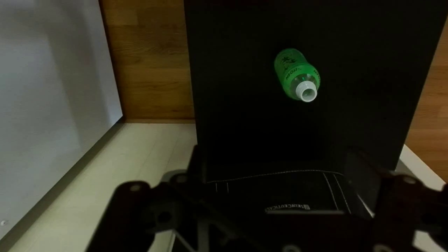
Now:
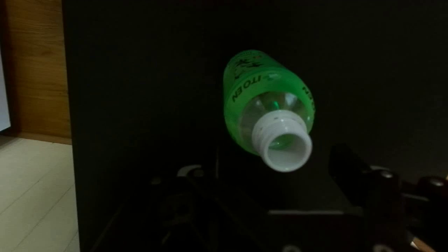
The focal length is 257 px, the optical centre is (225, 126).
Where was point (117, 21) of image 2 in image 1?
[215, 45]
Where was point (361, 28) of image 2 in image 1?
[348, 26]
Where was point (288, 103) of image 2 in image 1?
[308, 77]
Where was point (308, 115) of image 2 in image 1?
[316, 81]
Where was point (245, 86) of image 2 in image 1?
[290, 73]
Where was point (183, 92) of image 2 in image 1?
[252, 77]
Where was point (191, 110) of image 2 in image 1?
[257, 85]
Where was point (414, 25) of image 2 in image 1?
[379, 19]
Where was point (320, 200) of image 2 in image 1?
[339, 128]
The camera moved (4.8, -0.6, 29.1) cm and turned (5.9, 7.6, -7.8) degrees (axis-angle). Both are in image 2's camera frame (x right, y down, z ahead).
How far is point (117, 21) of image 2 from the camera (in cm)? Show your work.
In image 1: (215, 45)
Lens distortion: small
Without the rotation = (215, 45) rotated by (-5.9, -7.6, 7.8) degrees = (191, 70)
Disparity in x = 191 - 117 = 74 px
Pixels from centre = 191 - 225 = -34 px
Depth = (focal length * move right - pixels from centre * move ahead) / disparity = (257 * 4.8 - (-34) * 29.1) / 74 = (1233.6 - (-989.4)) / 74 = 2223 / 74 = 30.0 cm
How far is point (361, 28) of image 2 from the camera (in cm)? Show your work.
In image 1: (348, 26)
Lens distortion: small
Without the rotation = (348, 26) rotated by (-5.9, -7.6, 7.8) degrees = (315, 74)
Disparity in x = 315 - 361 = -46 px
Pixels from centre = 315 - 225 = 90 px
Depth = (focal length * move right - pixels from centre * move ahead) / disparity = (257 * 4.8 - 90 * 29.1) / (-46) = (1233.6 - 2619) / (-46) = -1385.4 / (-46) = 30.1 cm
